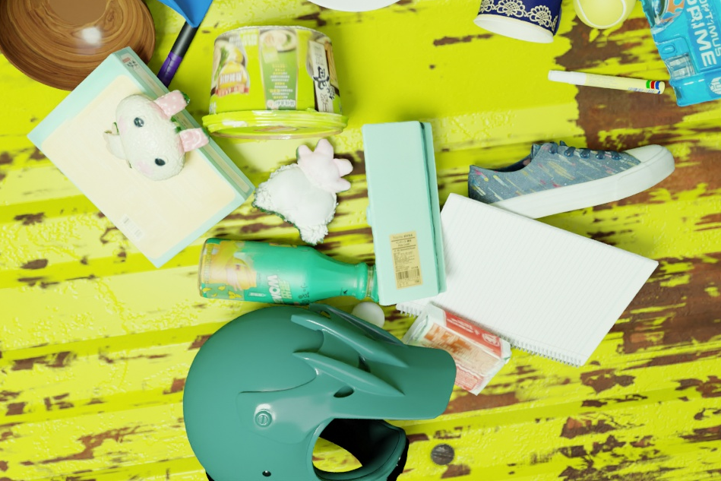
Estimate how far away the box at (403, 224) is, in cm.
73.7
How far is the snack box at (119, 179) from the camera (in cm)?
73.2
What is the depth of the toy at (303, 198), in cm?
77.7
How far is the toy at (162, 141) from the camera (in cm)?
67.3
